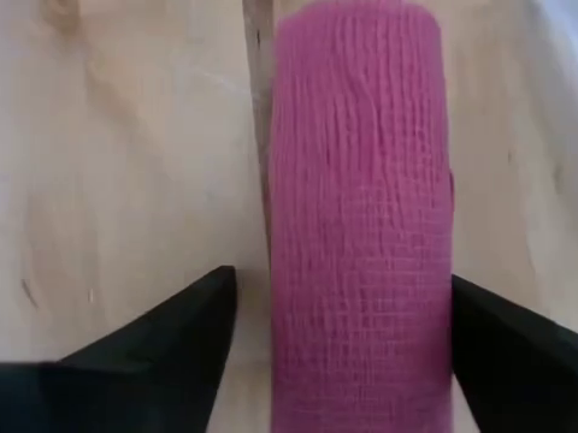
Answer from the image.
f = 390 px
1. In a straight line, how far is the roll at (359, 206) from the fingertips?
39 mm from the fingertips.
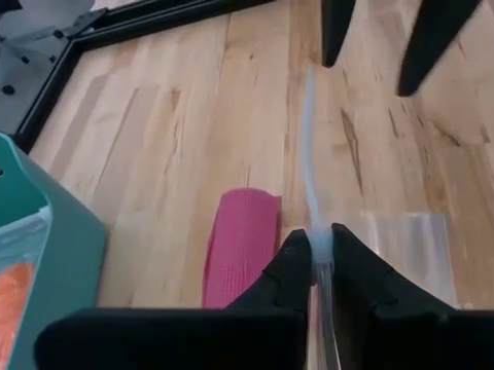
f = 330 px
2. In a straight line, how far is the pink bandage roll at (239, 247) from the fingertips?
143 mm from the fingertips.
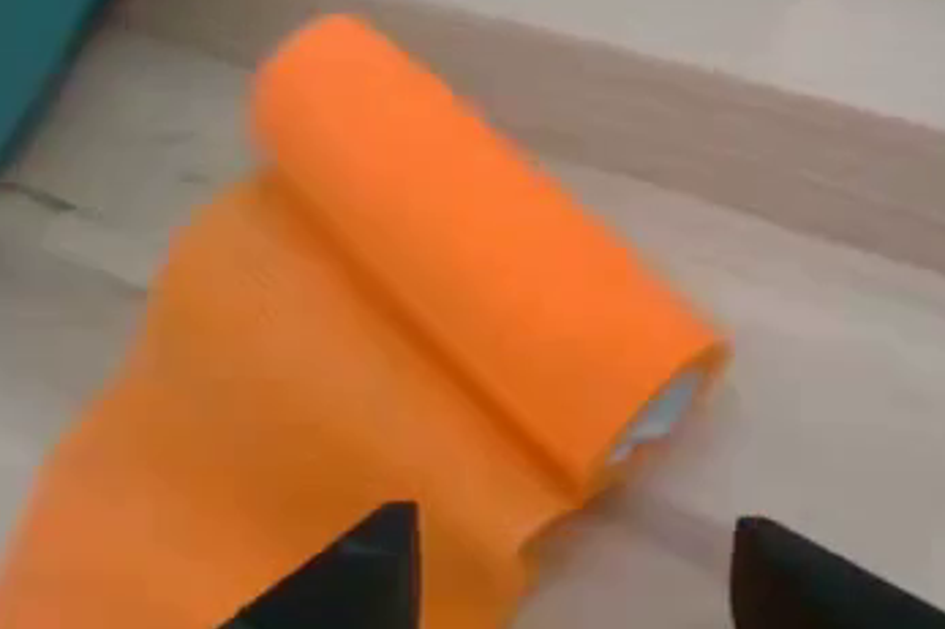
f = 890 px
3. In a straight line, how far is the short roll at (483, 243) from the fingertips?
64 mm from the fingertips.
